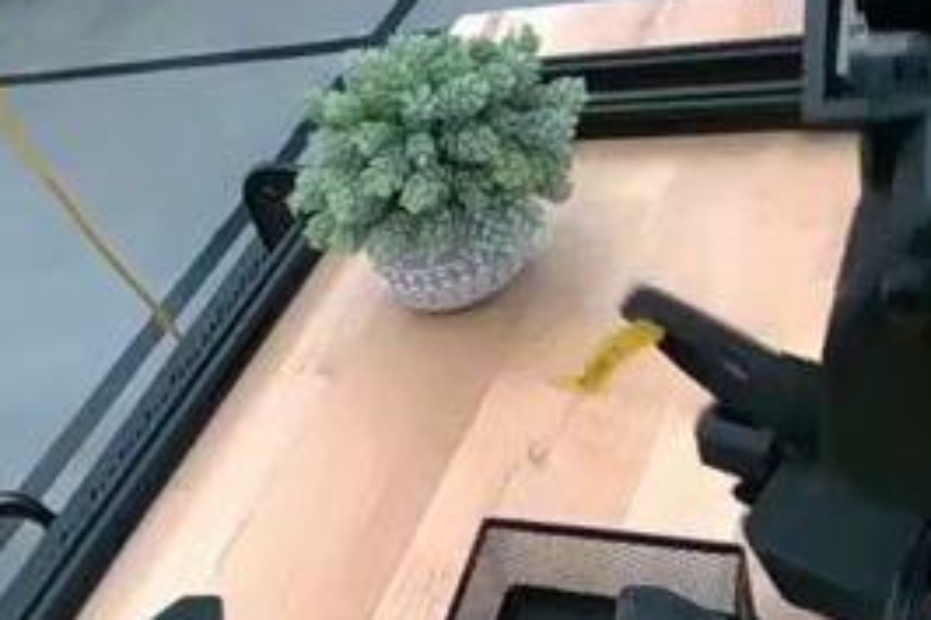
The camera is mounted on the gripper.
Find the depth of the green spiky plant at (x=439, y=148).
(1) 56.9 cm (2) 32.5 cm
1
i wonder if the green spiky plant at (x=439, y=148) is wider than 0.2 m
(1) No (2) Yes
1
